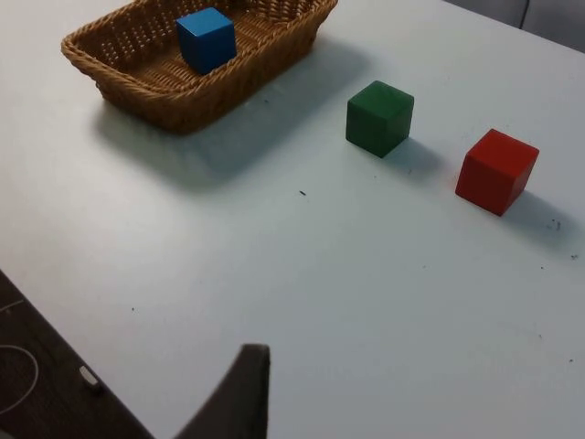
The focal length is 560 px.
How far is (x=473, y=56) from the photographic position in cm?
72.0

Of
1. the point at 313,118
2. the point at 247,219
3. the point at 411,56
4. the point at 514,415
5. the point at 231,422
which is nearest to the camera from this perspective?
the point at 231,422

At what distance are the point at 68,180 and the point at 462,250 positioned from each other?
396 mm

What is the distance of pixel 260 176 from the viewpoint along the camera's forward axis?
22.69 inches

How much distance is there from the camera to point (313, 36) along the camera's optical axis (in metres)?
0.70

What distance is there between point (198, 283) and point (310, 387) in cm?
13.6

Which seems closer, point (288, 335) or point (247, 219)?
point (288, 335)

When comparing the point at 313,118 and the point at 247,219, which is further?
the point at 313,118

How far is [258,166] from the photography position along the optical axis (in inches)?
23.11

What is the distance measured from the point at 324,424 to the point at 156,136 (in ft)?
1.22

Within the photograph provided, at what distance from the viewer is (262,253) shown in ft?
1.67

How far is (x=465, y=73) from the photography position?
2.281ft

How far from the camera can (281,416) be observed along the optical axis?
40.8cm

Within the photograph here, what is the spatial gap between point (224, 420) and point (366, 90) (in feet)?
1.78

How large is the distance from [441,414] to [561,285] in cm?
16.7

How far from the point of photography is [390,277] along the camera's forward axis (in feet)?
1.61

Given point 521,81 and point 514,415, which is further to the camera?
point 521,81

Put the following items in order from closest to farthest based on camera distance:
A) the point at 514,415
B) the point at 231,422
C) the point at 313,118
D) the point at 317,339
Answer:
the point at 231,422 < the point at 514,415 < the point at 317,339 < the point at 313,118

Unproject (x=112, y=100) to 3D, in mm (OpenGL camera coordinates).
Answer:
(-207, 157, -649)

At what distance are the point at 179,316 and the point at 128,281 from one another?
0.06m

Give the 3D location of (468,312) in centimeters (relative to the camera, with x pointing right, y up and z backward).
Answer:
(14.7, -6.4, -46.5)

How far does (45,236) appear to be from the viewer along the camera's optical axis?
526mm

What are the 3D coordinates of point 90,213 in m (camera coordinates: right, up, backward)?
(-0.195, 0.021, -0.544)
